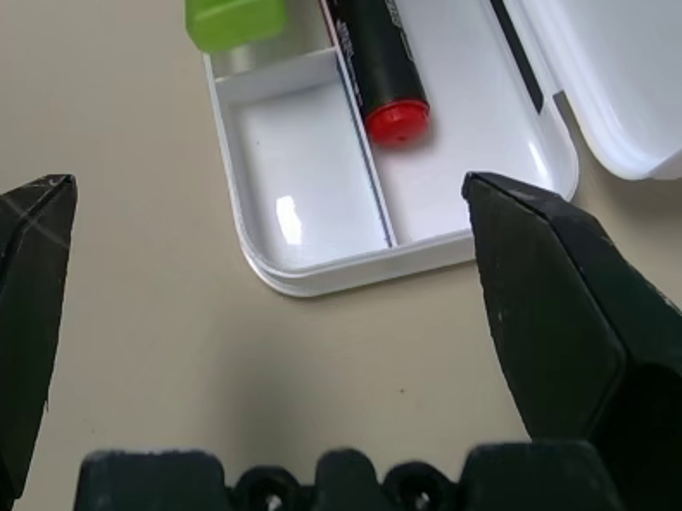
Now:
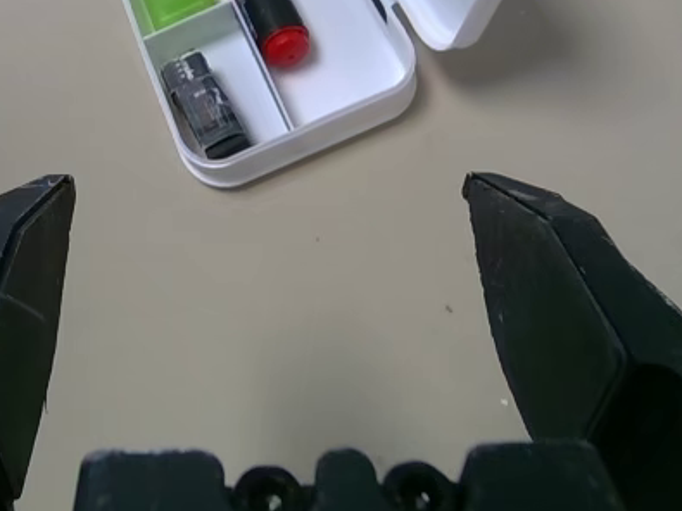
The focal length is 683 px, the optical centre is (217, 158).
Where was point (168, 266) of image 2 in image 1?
[204, 387]
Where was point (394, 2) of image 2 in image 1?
[558, 91]
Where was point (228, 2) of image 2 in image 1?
[332, 51]
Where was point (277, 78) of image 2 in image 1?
[380, 162]
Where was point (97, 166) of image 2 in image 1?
[136, 232]
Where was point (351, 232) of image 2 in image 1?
[451, 394]
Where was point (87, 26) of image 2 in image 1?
[151, 46]
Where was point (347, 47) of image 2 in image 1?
[481, 137]
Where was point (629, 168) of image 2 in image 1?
out of view
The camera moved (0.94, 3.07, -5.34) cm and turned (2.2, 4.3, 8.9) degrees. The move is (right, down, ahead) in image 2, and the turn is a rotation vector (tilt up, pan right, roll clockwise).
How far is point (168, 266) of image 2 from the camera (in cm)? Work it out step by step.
In image 1: (204, 387)
Lens distortion: small
Corrected for the turn = (204, 387) rotated by (-2.2, -4.3, -8.9) degrees = (191, 420)
Disparity in y = 420 − 266 = 154 px
Pixels from centre = 420 − 158 = 262 px
Depth = (focal length × move down − pixels from centre × move ahead) ÷ disparity = (683 × 3.07 − 262 × (-5.34)) ÷ 154 = (2096.81 − (-1399.08)) ÷ 154 = 3495.89 ÷ 154 = 22.7 cm
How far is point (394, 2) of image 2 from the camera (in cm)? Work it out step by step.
In image 1: (558, 91)
Lens distortion: small
Corrected for the turn = (558, 91) rotated by (-2.2, -4.3, -8.9) degrees = (483, 73)
Disparity in x = 483 − 394 = 89 px
Pixels from centre = 483 − 217 = 266 px
Depth = (focal length × move right − pixels from centre × move ahead) ÷ disparity = (683 × 0.94 − 266 × (-5.34)) ÷ 89 = (642.02 − (-1420.44)) ÷ 89 = 2062.46 ÷ 89 = 23.2 cm
